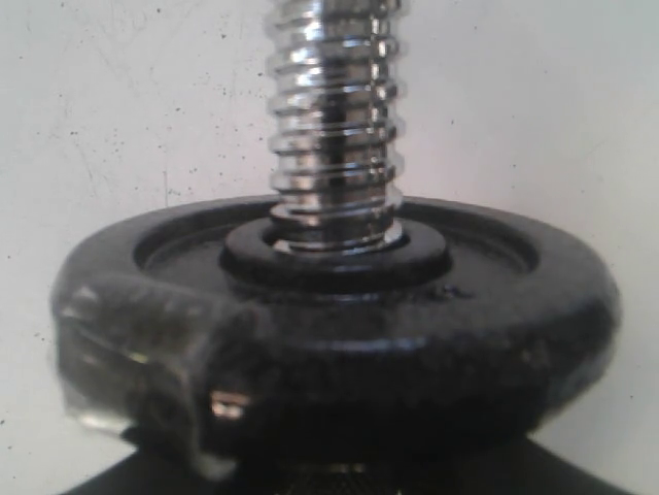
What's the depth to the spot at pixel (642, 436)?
approximately 19.7 centimeters
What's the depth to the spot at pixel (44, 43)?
approximately 14.9 centimeters
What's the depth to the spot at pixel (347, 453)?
approximately 6.7 centimeters
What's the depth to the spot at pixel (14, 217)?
approximately 14.9 centimeters
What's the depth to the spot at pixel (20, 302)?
approximately 15.3 centimeters
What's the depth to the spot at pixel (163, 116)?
approximately 15.6 centimeters
